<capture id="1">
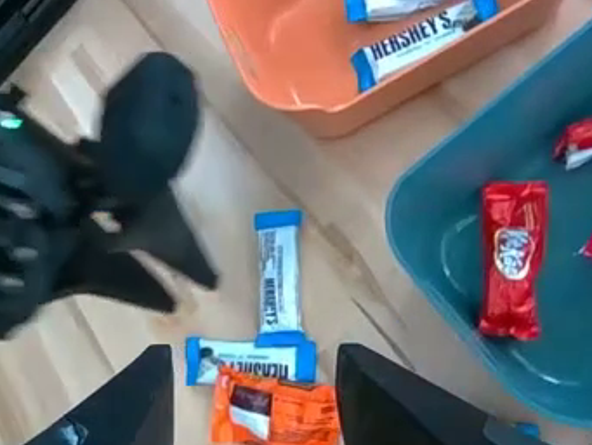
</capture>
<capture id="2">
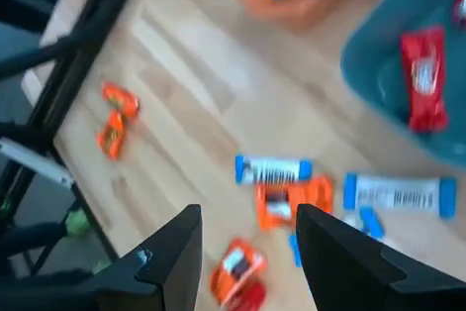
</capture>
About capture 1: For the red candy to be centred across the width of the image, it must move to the left.
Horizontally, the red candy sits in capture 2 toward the right.
